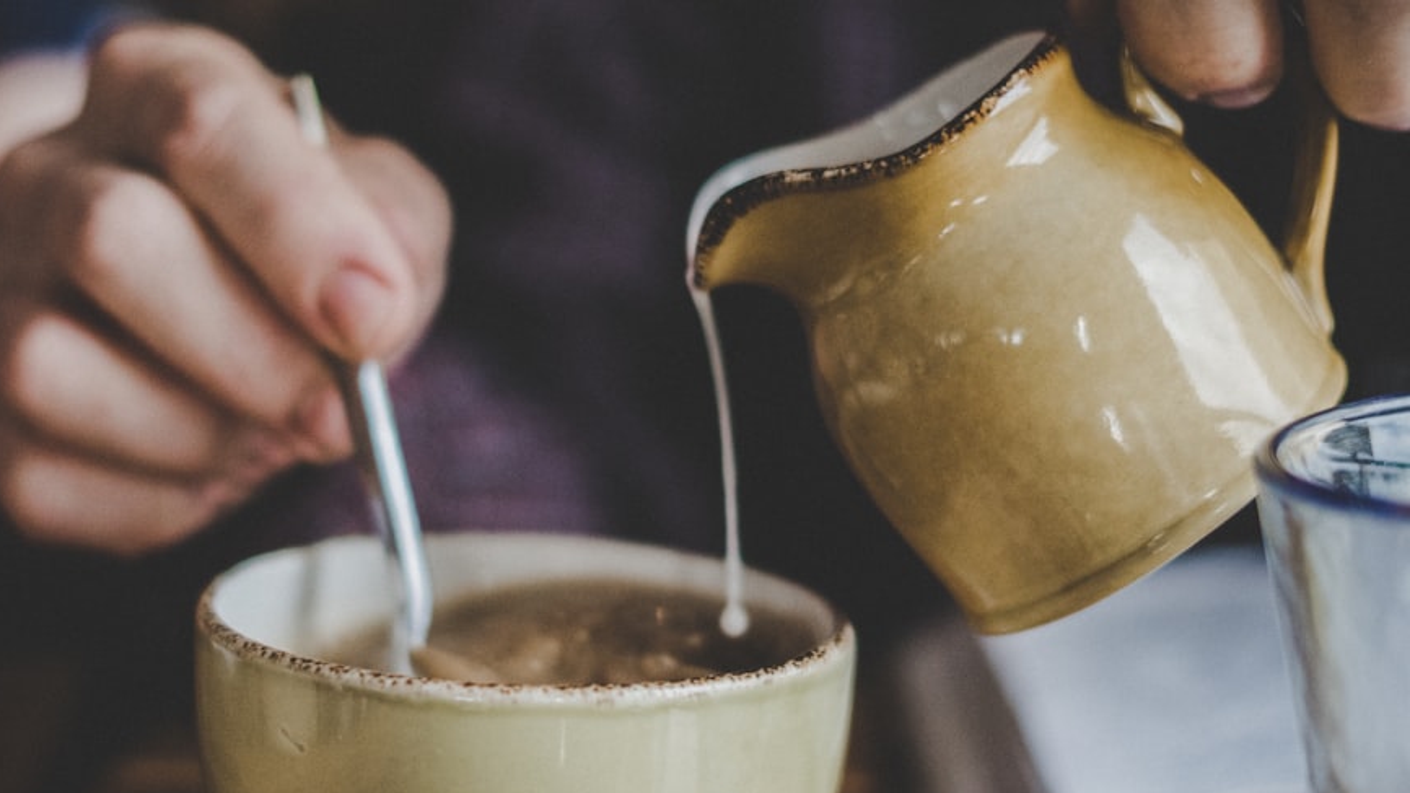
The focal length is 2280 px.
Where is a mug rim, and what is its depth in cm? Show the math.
Pixel: (518, 692)
Endpoints: (196, 624), (850, 648)
Span in the image = sqrt((850 - 196)^2 + (648 - 624)^2) = 654 px
Physical span ≈ 9.8 cm
Distance = focal length * physical span / span in the image = 2280 * 9.8 / 654 = 34.2 cm
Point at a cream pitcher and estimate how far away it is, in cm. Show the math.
Pixel: (1034, 321)
Endpoints: (731, 165), (1259, 438)
Span in the image = sqrt((1259 - 731)^2 + (438 - 165)^2) = 594 px
Physical span ≈ 9.2 cm
Distance = focal length * physical span / span in the image = 2280 * 9.2 / 594 = 35.3 cm
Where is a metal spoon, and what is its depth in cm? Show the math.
Pixel: (378, 456)
Endpoints: (300, 75), (412, 671)
Span in the image = sqrt((412 - 300)^2 + (671 - 75)^2) = 606 px
Physical span ≈ 11.5 cm
Distance = focal length * physical span / span in the image = 2280 * 11.5 / 606 = 43.3 cm
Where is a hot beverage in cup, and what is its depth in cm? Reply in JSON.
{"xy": [520, 784], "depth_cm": 33.7}
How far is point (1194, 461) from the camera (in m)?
0.350
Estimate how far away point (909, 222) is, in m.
0.349
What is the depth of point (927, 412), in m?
0.355
